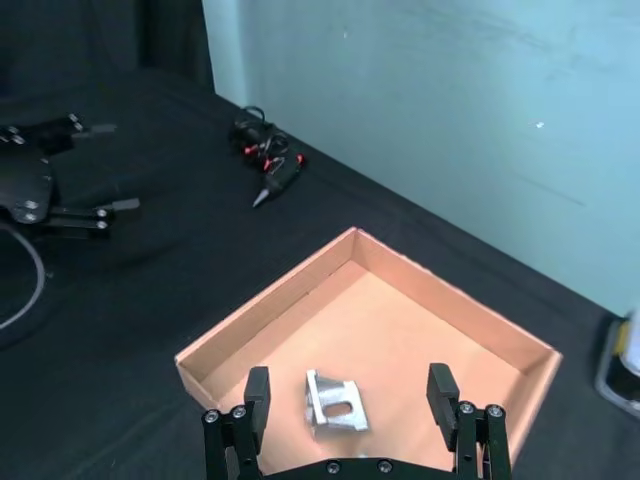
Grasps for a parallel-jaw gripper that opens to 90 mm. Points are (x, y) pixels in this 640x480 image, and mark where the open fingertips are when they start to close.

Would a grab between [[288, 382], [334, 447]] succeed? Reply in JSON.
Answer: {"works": true}

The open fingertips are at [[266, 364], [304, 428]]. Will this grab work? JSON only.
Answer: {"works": false, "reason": "finger_hits_object"}

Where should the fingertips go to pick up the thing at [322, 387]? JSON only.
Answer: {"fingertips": [[289, 388], [383, 416]]}

